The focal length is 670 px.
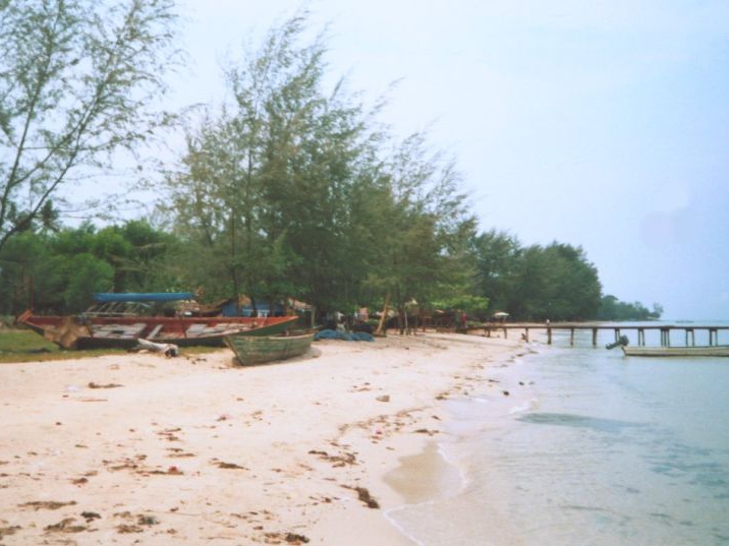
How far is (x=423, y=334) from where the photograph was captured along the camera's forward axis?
148 ft

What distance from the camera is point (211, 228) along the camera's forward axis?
24.9m

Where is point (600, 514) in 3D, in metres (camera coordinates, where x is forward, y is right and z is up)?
(6.93, 2.43, -2.50)

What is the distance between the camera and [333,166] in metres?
27.8

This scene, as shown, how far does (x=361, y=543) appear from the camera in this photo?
520 centimetres

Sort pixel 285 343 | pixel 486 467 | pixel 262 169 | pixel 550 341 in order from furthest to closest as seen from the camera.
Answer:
1. pixel 550 341
2. pixel 262 169
3. pixel 285 343
4. pixel 486 467

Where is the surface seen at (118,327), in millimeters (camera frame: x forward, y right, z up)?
(21526, -7831, -1752)

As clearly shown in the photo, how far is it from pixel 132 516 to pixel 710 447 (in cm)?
1006

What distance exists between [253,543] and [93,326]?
18.5 m

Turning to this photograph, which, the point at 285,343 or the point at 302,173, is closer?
the point at 285,343

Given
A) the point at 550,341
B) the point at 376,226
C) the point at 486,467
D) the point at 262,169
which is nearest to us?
the point at 486,467

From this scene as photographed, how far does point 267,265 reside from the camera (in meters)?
24.2

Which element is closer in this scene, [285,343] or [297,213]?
[285,343]

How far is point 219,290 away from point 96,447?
726 inches

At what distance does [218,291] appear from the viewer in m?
25.3

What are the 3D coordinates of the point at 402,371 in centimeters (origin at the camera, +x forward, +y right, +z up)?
(1976, 112, -290)

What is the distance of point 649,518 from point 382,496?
111 inches

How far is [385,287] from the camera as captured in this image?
32648mm

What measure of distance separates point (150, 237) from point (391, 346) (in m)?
35.7

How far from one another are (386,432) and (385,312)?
26.9 m

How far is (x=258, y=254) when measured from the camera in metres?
24.4

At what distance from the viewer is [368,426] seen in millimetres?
10586

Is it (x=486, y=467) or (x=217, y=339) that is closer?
(x=486, y=467)
